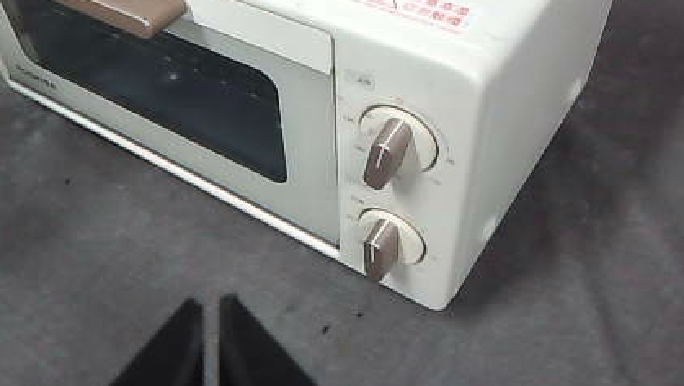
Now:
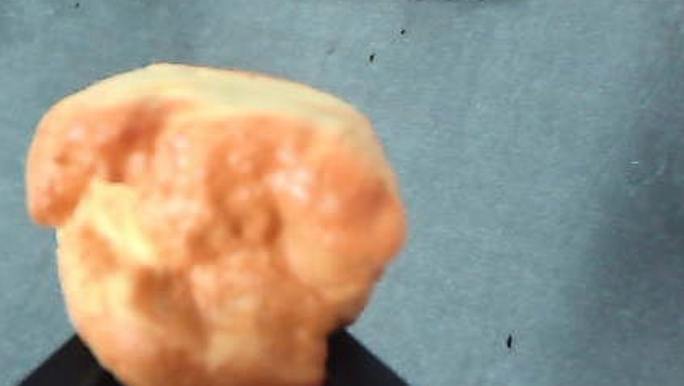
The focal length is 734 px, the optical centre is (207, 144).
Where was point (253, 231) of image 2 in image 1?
out of view
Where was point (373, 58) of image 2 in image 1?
[326, 330]
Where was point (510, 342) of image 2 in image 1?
out of view
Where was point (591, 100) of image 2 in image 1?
out of view
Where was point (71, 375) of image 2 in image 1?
on the gripper
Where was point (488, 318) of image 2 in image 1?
out of view
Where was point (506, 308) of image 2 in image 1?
out of view
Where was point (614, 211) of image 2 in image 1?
out of view
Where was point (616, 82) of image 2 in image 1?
out of view
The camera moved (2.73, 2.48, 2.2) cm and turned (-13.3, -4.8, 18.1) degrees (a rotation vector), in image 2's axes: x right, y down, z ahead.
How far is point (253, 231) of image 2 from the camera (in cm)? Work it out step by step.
In image 1: out of view, so can't triangulate
Estimated depth ≈ 8.6 cm
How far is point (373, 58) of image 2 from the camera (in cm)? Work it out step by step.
In image 1: (326, 330)
Lens distortion: small
Without the rotation = (326, 330) rotated by (13.3, 4.8, -18.1) degrees = (411, 105)
Shift in y = 105 - 58 = 47 px
Pixels from centre = 105 - 144 = -39 px
Depth = (focal length * move down - pixels from centre * move ahead) / shift = (734 * 2.48 - (-39) * 2.2) / 47 = (1820.32 - (-85.8)) / 47 = 1906.12 / 47 = 40.6 cm
